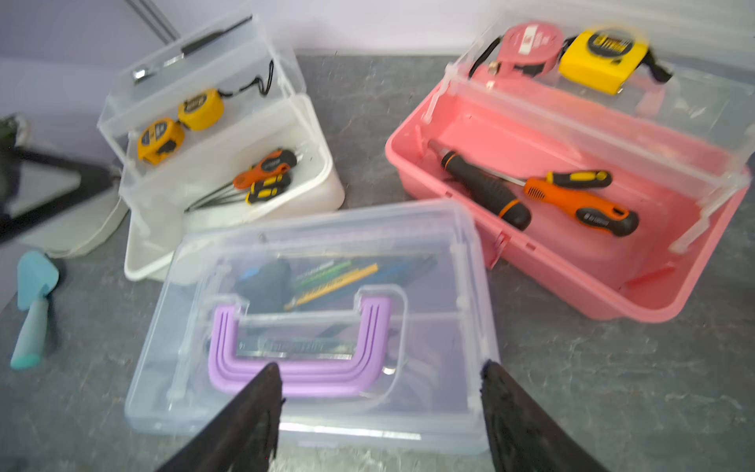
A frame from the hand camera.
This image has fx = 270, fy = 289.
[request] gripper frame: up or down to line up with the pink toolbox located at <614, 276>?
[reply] Go down.
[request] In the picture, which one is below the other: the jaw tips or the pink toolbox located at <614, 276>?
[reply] In the picture, the jaw tips are below the pink toolbox located at <614, 276>.
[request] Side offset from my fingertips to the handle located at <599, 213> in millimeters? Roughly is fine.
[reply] Just about 212 millimeters right.
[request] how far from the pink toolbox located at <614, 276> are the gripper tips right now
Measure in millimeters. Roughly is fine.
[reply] It's 280 millimeters.
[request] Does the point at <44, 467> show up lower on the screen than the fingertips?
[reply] Yes.
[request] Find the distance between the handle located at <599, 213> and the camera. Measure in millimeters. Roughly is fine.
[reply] About 255 millimeters from the camera.
